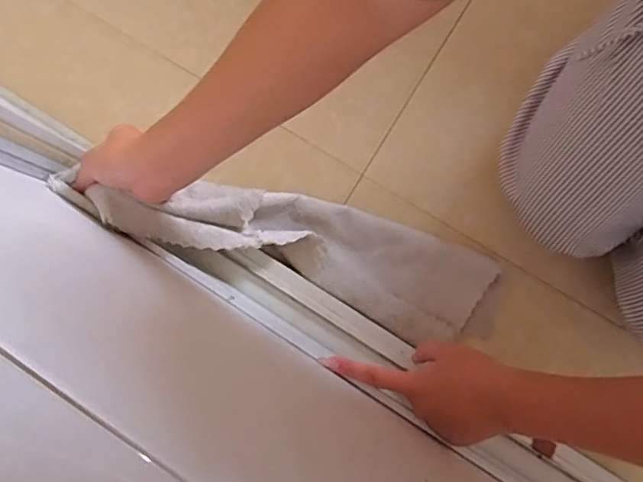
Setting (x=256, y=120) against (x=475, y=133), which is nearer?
(x=256, y=120)

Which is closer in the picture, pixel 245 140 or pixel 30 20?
pixel 245 140

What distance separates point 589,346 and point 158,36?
26.30 inches

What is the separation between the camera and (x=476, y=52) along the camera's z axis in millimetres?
703

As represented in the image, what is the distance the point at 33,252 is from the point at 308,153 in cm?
36.2

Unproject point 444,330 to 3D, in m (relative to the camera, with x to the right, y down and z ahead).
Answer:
(0.146, 0.106, 0.650)

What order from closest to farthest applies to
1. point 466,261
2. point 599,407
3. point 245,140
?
point 599,407, point 245,140, point 466,261

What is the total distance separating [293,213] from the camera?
650 millimetres

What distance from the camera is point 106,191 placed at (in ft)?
1.656

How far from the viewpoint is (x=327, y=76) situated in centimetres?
40.3

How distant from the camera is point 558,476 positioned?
57.4 cm

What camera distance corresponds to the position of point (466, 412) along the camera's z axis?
0.453 metres

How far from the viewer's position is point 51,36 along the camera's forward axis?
2.432ft

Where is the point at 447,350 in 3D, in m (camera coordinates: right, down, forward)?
(0.114, 0.100, 0.500)

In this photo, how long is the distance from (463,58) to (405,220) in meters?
0.224

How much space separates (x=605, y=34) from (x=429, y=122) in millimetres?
239

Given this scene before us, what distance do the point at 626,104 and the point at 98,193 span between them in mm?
491

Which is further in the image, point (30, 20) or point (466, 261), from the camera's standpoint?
point (30, 20)

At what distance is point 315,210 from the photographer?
0.661 m

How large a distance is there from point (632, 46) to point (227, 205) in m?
0.398

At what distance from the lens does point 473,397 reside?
1.489ft

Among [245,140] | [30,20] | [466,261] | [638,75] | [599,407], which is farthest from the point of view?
[30,20]

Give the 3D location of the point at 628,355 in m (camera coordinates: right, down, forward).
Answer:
(0.351, 0.131, 0.629)
